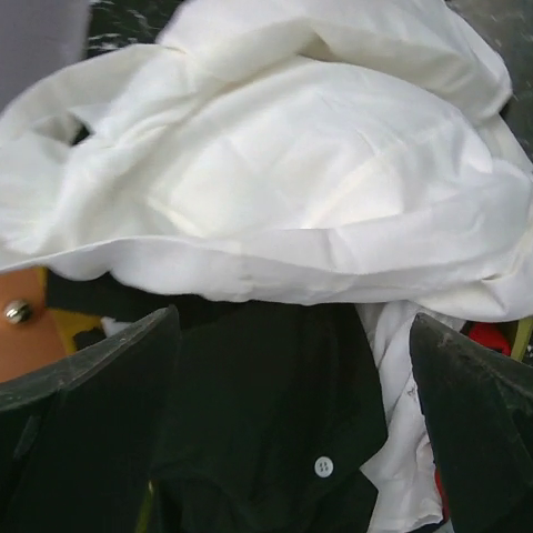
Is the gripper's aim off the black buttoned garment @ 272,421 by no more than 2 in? no
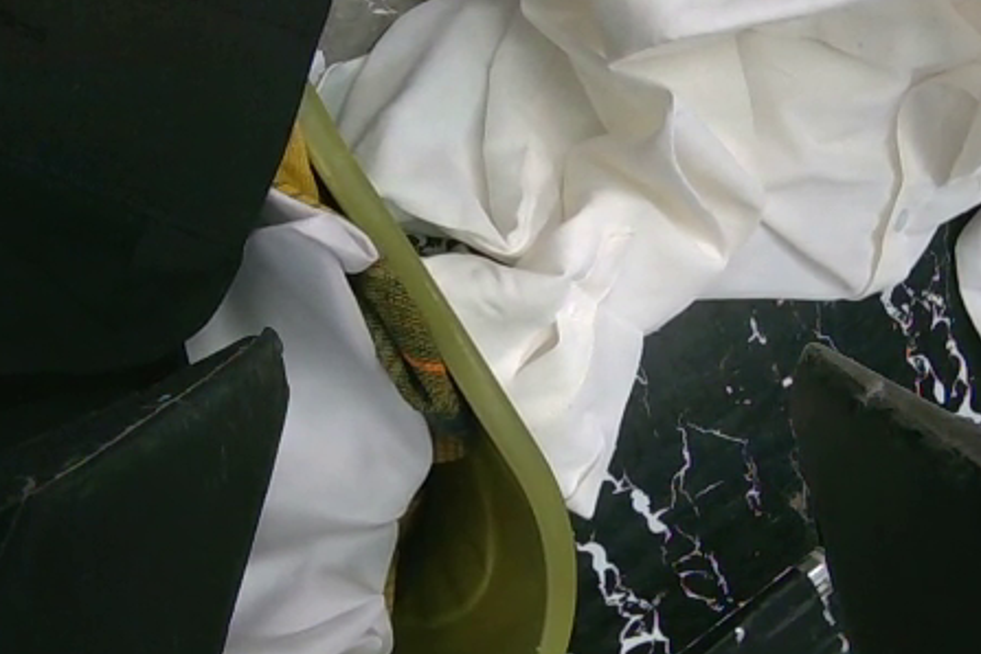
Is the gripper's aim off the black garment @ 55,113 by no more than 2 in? no
